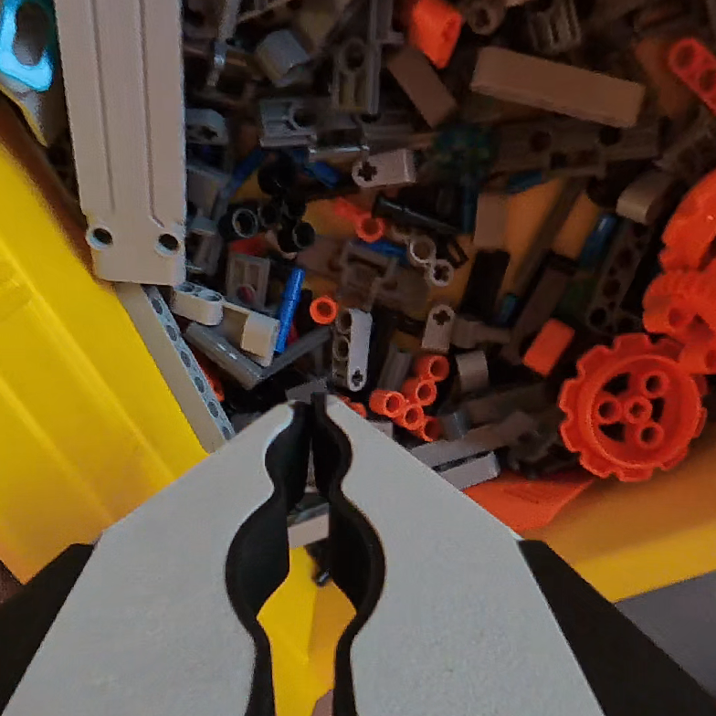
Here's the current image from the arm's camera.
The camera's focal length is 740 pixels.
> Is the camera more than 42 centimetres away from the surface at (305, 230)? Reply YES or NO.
NO
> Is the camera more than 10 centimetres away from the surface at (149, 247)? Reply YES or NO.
YES
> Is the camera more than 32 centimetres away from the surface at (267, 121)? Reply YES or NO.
NO
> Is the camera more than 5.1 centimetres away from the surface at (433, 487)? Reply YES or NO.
YES
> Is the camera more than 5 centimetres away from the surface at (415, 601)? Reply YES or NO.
YES
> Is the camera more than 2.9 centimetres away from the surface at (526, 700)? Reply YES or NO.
YES
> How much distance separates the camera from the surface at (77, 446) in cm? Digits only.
16.3
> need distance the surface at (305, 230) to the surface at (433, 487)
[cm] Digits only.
11.4
